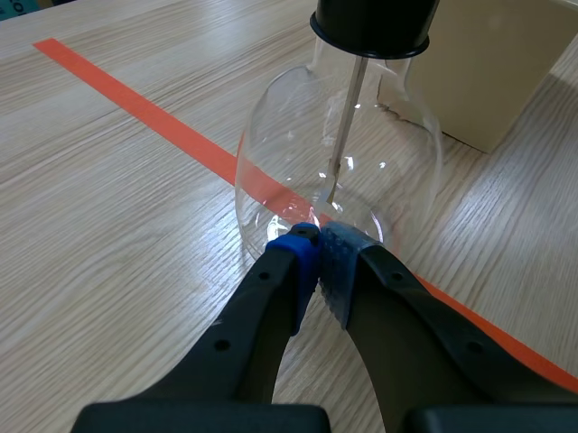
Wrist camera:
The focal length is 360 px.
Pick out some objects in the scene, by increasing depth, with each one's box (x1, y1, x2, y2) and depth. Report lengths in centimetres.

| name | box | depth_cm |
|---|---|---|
| cardboard box | [408, 0, 578, 152] | 22.8 |
| orange tape strip | [33, 39, 578, 393] | 23.9 |

